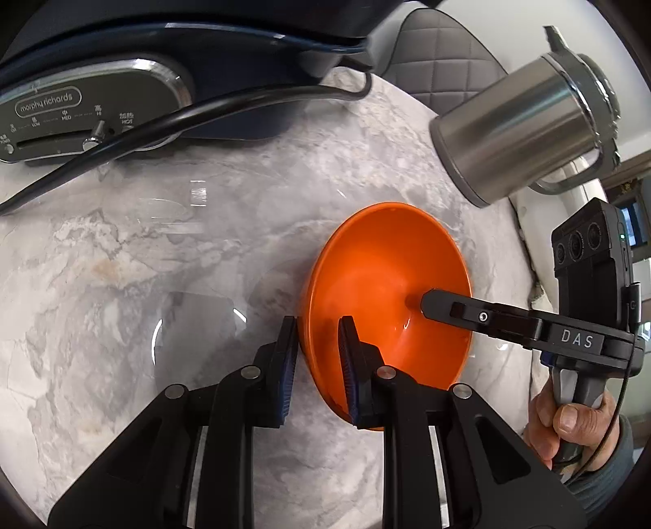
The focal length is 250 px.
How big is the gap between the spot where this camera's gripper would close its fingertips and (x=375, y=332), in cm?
3.9

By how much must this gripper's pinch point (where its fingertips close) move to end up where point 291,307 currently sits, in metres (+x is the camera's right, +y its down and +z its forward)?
(-0.016, -0.008, 0.021)

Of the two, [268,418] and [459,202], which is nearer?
[268,418]

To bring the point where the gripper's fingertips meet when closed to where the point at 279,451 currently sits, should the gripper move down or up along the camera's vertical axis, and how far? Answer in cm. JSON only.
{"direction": "down", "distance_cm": 8.6}

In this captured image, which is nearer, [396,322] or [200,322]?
[200,322]

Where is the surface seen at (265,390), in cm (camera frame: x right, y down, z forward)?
(-1.7, 4.0, 7.2)

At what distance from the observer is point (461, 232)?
237mm

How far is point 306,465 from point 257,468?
34 millimetres

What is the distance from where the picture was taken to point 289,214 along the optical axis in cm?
16.2

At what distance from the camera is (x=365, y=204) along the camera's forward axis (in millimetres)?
188

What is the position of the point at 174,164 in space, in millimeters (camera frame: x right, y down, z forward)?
(-93, -64, 136)

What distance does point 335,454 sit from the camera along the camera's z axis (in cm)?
14.1

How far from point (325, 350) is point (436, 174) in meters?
0.218

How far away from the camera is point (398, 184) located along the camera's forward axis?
20.9cm

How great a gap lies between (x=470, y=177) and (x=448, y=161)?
1.30 inches

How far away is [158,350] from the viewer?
114 mm

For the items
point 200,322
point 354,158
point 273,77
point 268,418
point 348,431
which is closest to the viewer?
point 268,418

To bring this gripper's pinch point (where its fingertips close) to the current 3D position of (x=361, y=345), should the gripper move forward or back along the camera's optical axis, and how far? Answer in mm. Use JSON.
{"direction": "back", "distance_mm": 33}

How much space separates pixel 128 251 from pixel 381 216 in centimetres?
14.4

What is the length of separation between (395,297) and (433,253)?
0.036 meters

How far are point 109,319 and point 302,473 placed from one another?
0.518 feet

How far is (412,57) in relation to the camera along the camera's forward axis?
0.433 meters

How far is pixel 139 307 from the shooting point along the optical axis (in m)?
0.114

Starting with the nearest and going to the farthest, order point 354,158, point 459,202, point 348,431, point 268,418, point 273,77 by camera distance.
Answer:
point 268,418, point 273,77, point 348,431, point 354,158, point 459,202

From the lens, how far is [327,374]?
121 mm

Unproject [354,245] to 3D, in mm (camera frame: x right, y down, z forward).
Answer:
(20, -9, 136)

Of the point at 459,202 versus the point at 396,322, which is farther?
the point at 459,202
